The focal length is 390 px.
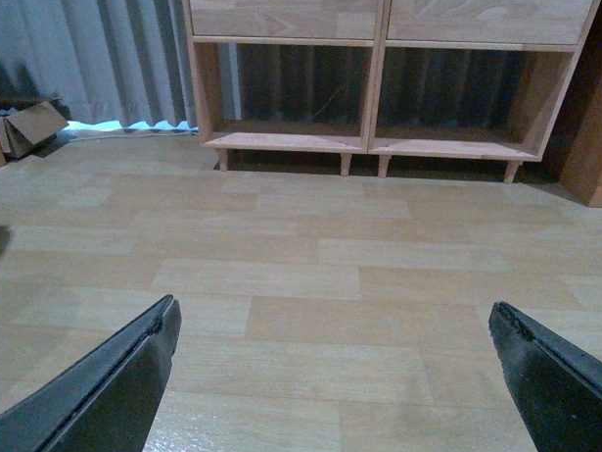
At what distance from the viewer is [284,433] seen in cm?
59.5

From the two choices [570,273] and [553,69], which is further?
[553,69]

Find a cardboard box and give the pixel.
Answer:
(25,130)

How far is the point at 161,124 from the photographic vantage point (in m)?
1.835

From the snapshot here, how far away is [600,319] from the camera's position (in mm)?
824

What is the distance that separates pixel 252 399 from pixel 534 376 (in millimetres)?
629

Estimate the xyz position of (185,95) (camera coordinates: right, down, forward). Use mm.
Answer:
(-519, -585, 1753)

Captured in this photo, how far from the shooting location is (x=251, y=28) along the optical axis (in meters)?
1.150

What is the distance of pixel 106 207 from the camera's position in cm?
117.8

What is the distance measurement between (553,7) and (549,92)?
1.094 feet

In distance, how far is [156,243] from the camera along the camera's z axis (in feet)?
3.344

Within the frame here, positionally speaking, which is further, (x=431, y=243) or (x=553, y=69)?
(x=553, y=69)

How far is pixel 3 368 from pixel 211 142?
0.966 metres

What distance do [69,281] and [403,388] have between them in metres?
0.752

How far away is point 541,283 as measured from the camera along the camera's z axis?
91.7 cm

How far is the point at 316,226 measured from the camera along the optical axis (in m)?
1.113

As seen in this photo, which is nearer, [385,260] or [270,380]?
[270,380]

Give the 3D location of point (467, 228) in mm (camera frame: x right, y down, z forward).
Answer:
(479, 8, 1124)
